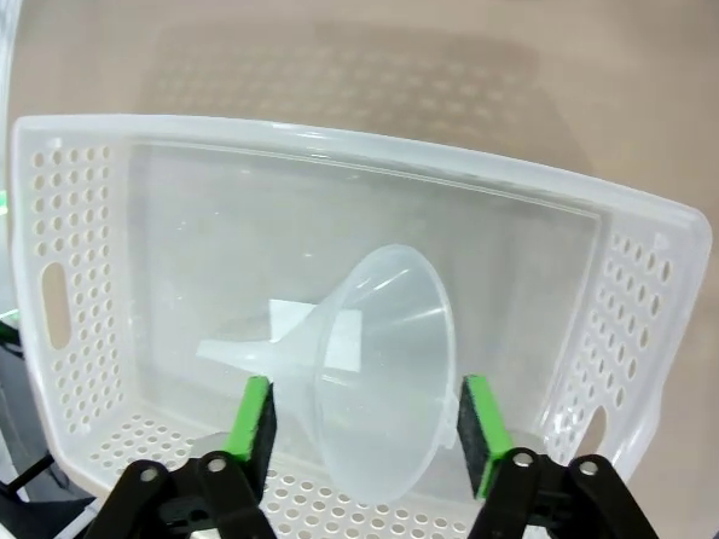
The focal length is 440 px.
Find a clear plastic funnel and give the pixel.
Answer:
(381,372)

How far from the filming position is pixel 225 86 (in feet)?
0.68

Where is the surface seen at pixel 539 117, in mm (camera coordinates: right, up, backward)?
(79, 67, -173)

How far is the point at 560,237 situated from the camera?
18.3 centimetres

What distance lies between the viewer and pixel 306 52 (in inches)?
7.55

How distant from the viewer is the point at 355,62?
0.19 m

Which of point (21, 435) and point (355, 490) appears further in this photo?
point (21, 435)

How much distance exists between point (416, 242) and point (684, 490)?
232 millimetres

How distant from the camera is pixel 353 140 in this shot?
0.407ft

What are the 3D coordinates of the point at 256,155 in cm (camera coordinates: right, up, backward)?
(-5.2, 5.8, -21.2)

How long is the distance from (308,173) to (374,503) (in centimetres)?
19.1

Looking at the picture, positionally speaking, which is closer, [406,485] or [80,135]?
[80,135]

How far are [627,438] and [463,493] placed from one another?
0.13 meters

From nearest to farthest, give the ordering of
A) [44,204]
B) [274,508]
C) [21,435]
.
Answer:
[44,204] → [274,508] → [21,435]

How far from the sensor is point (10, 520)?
3.743 feet

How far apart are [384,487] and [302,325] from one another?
0.11 meters

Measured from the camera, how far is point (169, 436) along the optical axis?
0.26m

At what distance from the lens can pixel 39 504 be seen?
4.275 ft
